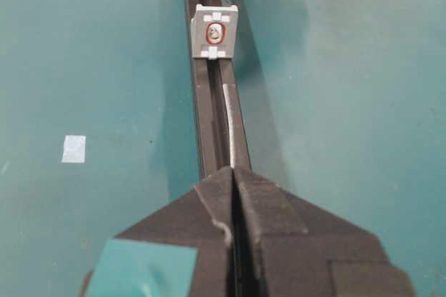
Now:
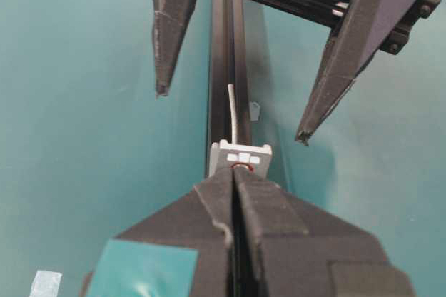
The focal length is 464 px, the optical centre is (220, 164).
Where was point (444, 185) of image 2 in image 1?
[393, 50]
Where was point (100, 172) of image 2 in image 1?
[102, 63]
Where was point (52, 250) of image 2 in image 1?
[74, 121]
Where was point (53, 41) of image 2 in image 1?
out of view
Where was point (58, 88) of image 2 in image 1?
[54, 3]
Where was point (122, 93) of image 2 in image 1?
[109, 2]
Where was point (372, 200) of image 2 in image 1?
[332, 65]
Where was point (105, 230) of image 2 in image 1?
[114, 104]
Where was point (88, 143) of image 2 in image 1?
[88, 42]
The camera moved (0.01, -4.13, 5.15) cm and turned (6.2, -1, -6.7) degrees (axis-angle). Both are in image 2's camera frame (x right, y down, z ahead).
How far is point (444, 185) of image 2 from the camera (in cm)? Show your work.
Match in image 1: (393, 50)
Lens distortion: small
With the camera's turn undone = (393, 50) rotated by (-6.2, 1, 6.7) degrees = (408, 122)
Parallax in y = 122 - 185 = -63 px
Pixels from centre = 122 - 164 = -42 px
Depth = (focal length × move down - pixels from centre × move ahead) / parallax = (464 × (-4.13) - (-42) × 5.15) / (-63) = (-1916.32 - (-216.3)) / (-63) = -1700.02 / (-63) = 27.0 cm
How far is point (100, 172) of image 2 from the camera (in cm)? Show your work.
Match in image 1: (102, 63)
Lens distortion: small
With the camera's turn undone = (102, 63) rotated by (-6.2, 1, 6.7) degrees = (122, 103)
Parallax in y = 103 - 172 = -69 px
Pixels from centre = 103 - 164 = -61 px
Depth = (focal length × move down - pixels from centre × move ahead) / parallax = (464 × (-4.13) - (-61) × 5.15) / (-69) = (-1916.32 - (-314.15)) / (-69) = -1602.17 / (-69) = 23.2 cm
